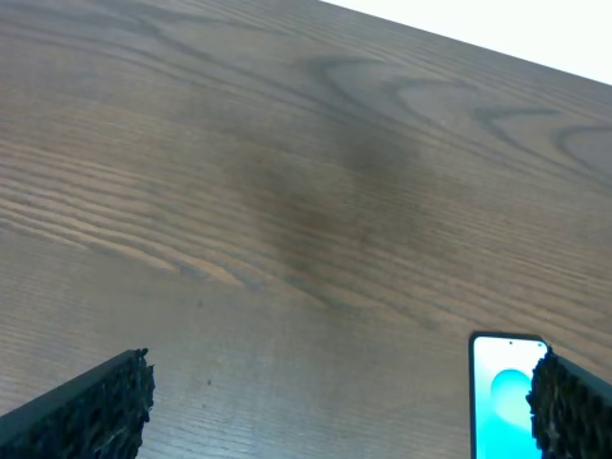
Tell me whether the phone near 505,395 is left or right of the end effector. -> right
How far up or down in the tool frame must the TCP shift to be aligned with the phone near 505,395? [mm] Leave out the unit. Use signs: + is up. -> -219
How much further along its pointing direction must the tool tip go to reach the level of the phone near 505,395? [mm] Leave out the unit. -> 191
